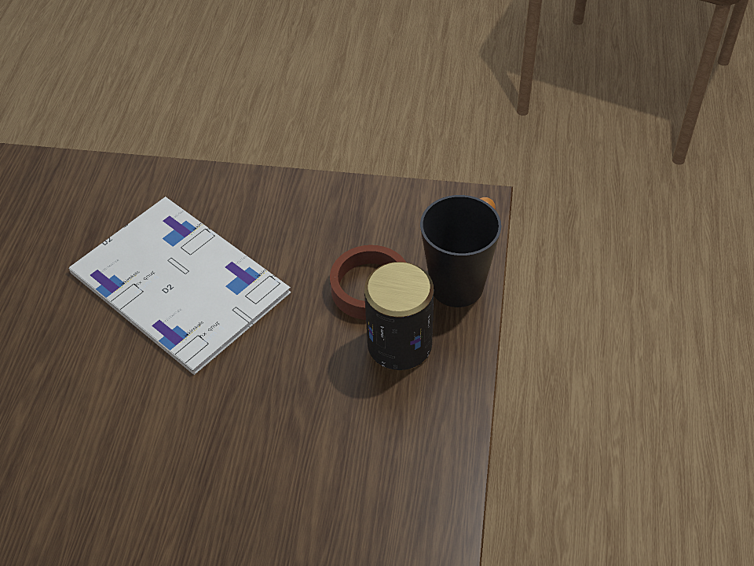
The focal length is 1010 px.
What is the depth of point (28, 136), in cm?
241.1
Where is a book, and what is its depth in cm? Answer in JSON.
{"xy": [180, 284], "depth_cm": 121.3}
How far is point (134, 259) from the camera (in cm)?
123.9
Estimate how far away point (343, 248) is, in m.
1.254
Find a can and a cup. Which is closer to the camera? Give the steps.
Can: pixel (399, 315), depth ≈ 105.6 cm
Cup: pixel (459, 235), depth ≈ 119.3 cm
Compare the depths: 105.6 < 119.3
Answer: can
